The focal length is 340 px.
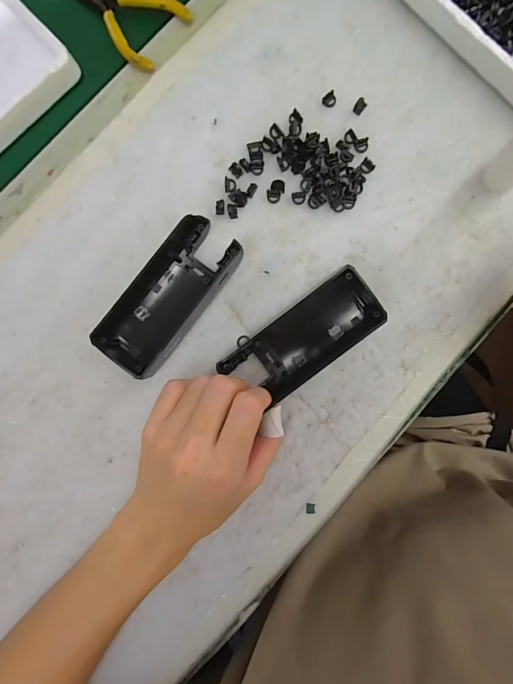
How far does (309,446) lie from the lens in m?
0.240

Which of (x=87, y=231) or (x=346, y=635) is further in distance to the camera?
(x=87, y=231)

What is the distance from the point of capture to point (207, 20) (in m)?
0.244

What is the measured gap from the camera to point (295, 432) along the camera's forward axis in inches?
9.49

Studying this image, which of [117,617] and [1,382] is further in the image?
[1,382]

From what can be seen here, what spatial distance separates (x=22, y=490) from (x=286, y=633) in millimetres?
202

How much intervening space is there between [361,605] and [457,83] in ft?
1.213

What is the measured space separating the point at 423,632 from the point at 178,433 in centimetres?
17.1

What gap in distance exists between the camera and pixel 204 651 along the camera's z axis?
9.71 inches

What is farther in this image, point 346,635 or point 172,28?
point 172,28

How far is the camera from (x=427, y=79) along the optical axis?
236 mm

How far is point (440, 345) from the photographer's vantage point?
234mm

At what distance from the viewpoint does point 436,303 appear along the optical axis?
0.763ft

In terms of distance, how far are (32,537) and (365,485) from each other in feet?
0.902

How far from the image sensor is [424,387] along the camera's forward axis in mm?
238

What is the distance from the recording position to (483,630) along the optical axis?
0.180 metres

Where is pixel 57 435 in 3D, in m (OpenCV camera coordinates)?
(-0.138, 0.064, 0.251)

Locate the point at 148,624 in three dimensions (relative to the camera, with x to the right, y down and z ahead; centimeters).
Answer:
(-7.0, 18.6, 24.5)

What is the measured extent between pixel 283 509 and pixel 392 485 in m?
0.151

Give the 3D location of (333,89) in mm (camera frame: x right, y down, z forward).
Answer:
(57, -185, 233)

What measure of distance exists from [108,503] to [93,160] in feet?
0.806
